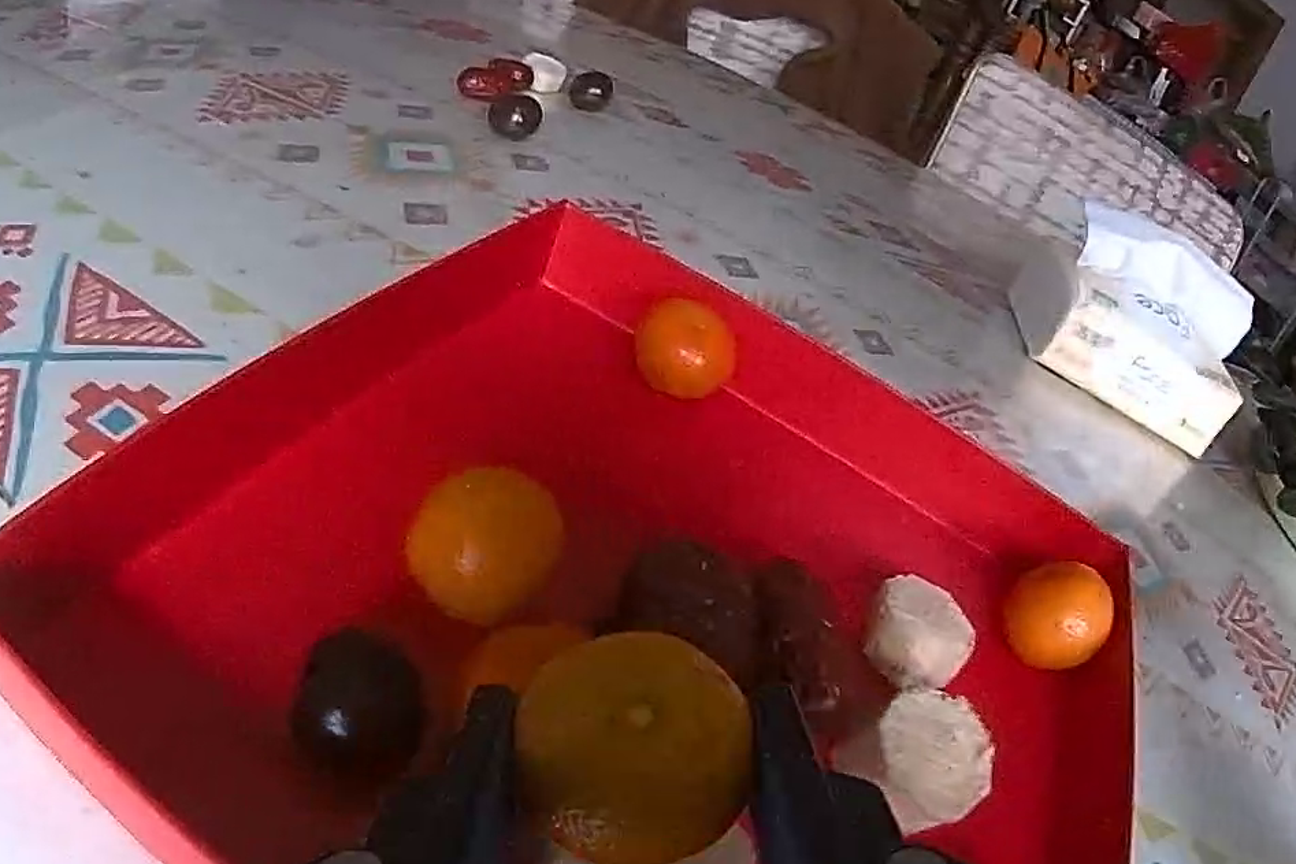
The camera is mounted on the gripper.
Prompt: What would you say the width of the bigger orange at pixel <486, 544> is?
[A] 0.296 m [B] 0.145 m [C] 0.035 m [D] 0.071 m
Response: C

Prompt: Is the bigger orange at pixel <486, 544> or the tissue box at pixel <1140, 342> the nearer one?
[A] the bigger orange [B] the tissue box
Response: A

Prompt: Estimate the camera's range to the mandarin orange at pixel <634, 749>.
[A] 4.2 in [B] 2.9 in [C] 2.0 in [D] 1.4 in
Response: A

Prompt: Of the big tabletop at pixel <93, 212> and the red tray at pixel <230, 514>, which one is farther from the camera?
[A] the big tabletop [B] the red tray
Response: A

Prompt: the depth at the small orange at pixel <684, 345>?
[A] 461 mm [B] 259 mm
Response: B

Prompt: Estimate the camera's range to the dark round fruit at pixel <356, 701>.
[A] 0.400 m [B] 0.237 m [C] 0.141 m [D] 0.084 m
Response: C

